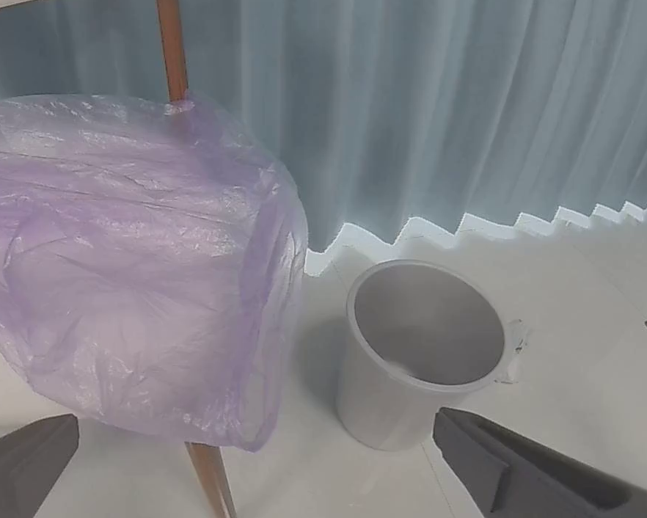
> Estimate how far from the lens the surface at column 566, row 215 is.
1.275 meters
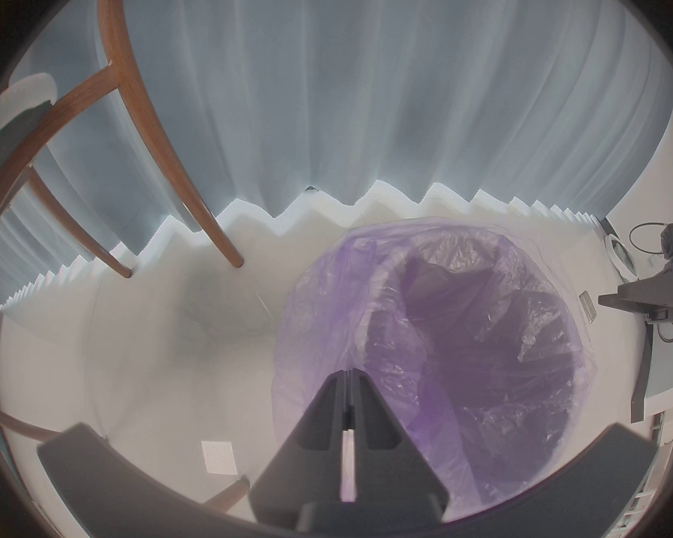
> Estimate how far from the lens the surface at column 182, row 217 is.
0.397 meters
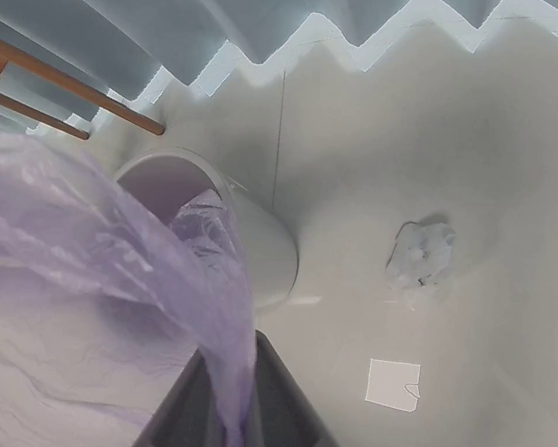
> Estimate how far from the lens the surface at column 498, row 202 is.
0.391 meters
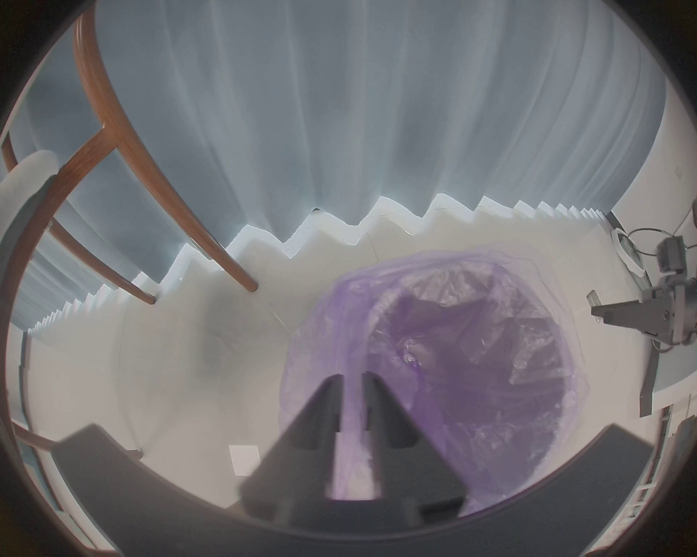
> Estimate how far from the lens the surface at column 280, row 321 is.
0.395 meters
